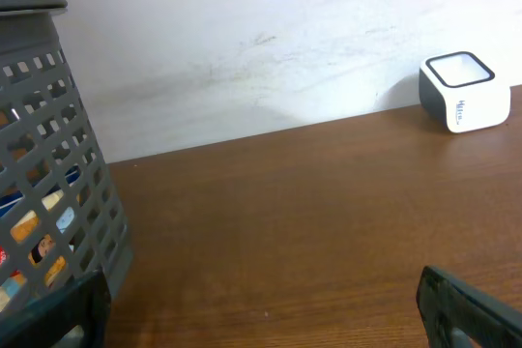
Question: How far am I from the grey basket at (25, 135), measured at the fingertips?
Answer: Distance from the fingertips to the grey basket at (25, 135): 23.4cm.

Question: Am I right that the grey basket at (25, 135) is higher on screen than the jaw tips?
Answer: Yes.

